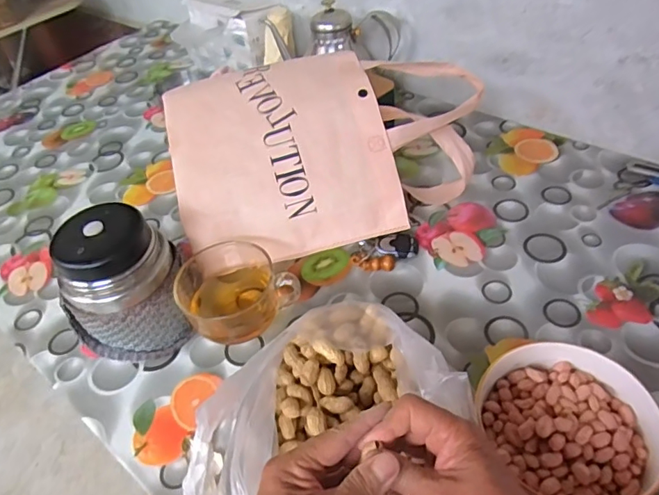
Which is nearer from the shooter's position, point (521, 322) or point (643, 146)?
point (521, 322)

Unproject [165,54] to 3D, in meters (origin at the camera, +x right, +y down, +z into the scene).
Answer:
(-0.344, -0.406, 1.059)

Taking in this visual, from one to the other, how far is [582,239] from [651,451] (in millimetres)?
273

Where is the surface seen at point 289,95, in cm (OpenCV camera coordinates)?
(-4.8, -18.3, 60.6)

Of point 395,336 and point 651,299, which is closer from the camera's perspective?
point 395,336

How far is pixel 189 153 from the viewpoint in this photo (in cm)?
59.5

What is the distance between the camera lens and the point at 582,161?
68.1 cm

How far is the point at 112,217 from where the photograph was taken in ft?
1.619

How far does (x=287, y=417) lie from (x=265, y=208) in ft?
0.779

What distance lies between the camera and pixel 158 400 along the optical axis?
515 mm

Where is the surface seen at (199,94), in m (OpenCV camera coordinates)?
(-0.164, -0.194, 0.637)

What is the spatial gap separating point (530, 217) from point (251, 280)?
0.353 metres

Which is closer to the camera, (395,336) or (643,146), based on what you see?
(395,336)

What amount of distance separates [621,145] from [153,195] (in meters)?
0.656

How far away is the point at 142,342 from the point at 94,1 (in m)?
1.068

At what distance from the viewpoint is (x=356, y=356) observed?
1.554ft

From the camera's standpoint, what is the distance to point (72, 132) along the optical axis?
2.911 ft

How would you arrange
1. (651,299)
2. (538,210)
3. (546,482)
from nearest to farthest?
(546,482), (651,299), (538,210)

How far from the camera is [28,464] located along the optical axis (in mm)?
905

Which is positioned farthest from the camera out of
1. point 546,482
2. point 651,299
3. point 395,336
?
point 651,299

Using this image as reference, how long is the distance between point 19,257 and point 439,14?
684 millimetres

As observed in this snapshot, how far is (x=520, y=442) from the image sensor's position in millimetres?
397

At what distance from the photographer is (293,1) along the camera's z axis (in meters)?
0.894
